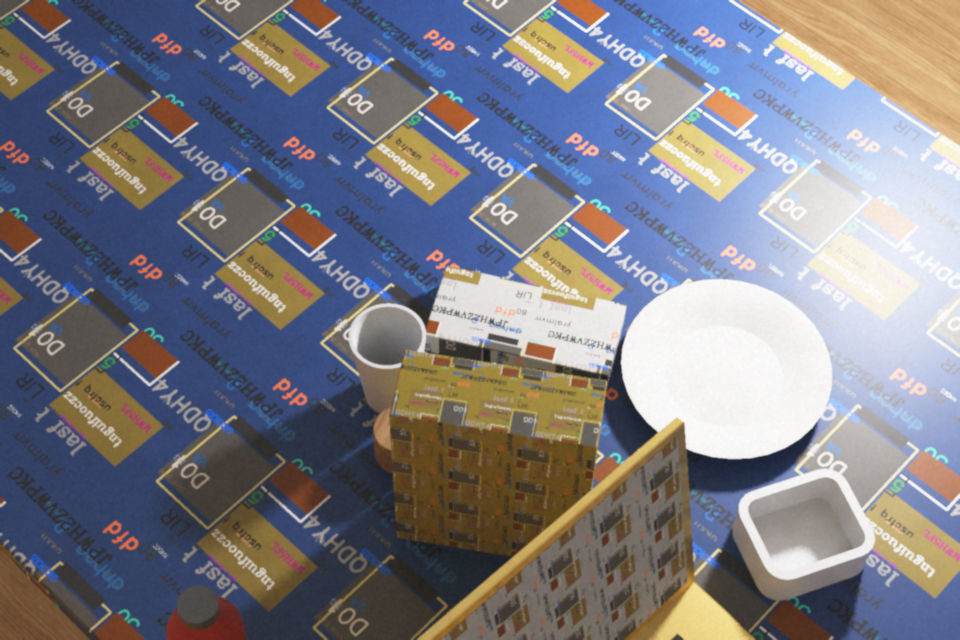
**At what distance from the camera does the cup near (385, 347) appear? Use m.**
1.56 m

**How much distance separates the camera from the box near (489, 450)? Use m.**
1.34 m

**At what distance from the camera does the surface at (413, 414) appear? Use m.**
1.32 m

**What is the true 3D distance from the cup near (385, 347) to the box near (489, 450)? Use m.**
0.25 m

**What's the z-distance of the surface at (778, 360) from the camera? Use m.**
1.60 m

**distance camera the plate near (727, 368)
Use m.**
1.59 m

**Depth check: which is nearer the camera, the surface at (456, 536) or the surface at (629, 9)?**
The surface at (456, 536)

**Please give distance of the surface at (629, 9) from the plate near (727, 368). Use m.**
0.45 m

